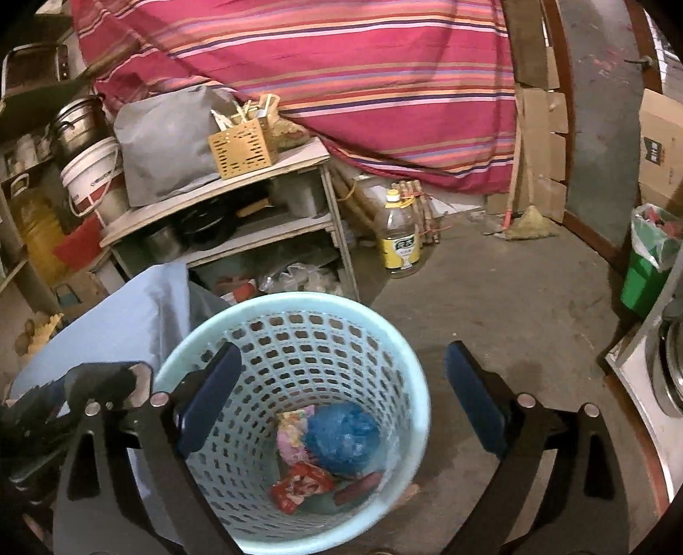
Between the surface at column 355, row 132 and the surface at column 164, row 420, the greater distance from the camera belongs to the surface at column 355, row 132.
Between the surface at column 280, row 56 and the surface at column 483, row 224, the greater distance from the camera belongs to the surface at column 483, row 224.
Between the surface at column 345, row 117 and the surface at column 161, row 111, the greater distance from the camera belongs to the surface at column 345, row 117.
